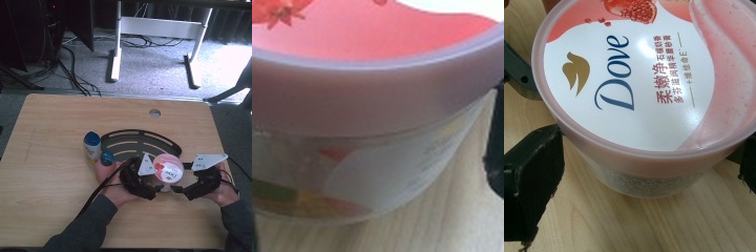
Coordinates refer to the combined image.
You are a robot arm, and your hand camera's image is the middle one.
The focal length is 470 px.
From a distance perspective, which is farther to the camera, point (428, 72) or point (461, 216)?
point (461, 216)

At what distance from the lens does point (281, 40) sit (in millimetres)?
69

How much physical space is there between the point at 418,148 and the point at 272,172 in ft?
0.093

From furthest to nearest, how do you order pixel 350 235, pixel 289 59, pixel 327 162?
pixel 350 235 > pixel 327 162 > pixel 289 59

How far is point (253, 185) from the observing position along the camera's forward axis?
0.323ft

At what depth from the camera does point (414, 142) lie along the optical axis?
89mm

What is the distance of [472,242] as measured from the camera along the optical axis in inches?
7.25

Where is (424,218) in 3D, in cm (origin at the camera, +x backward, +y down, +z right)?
(-18.6, 3.4, 1.6)

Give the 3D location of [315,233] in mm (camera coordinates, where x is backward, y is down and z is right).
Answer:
(-177, 40, -23)

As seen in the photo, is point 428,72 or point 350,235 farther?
point 350,235

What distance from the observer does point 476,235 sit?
0.608 ft

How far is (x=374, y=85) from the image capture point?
6.9 cm

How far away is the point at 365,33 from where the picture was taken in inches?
2.78

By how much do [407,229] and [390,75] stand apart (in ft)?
0.407

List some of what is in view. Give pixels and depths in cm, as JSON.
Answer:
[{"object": "pink Dove tub", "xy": [335, 7], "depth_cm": 7.2}]

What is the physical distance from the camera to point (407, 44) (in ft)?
0.231

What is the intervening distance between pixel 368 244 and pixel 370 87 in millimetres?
119

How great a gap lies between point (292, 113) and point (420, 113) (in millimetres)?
21
